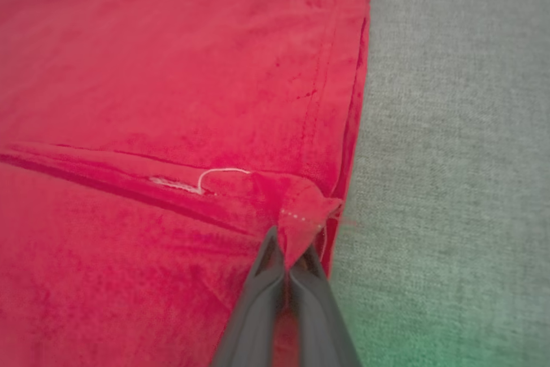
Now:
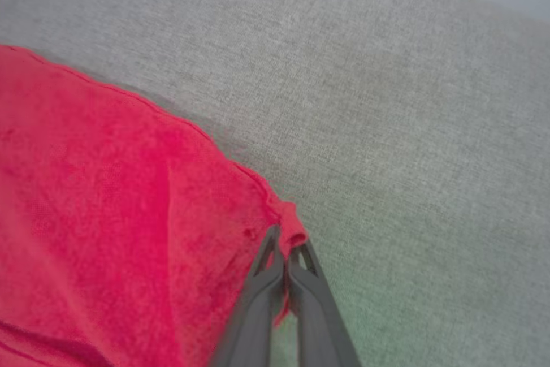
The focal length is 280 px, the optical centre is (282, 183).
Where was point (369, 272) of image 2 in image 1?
[409, 190]
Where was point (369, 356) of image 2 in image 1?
[440, 295]
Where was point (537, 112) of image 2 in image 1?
[546, 9]
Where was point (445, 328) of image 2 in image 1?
[534, 242]
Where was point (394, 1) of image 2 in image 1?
out of view
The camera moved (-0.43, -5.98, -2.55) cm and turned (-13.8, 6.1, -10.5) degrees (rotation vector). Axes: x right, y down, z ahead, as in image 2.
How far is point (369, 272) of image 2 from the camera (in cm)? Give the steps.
Same point in image 1: (409, 190)
Lens distortion: small
With the camera's turn undone = (409, 190) rotated by (13.8, -6.1, 10.5) degrees = (379, 143)
Shift in y = 143 − 272 = -129 px
Pixels from centre = 143 − 183 = -40 px
Depth = (focal length × move down − pixels from centre × move ahead) / shift = (280 × (-5.98) − (-40) × (-2.55)) / (-129) = (-1674.4 − 102) / (-129) = -1776.4 / (-129) = 13.8 cm
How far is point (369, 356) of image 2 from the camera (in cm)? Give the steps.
Same point in image 1: (440, 295)
Lens distortion: small
With the camera's turn undone = (440, 295) rotated by (13.8, -6.1, 10.5) degrees = (379, 240)
Shift in y = 240 − 356 = -116 px
Pixels from centre = 240 − 183 = 57 px
Depth = (focal length × move down − pixels from centre × move ahead) / shift = (280 × (-5.98) − 57 × (-2.55)) / (-116) = (-1674.4 − (-145.35)) / (-116) = -1529.05 / (-116) = 13.2 cm
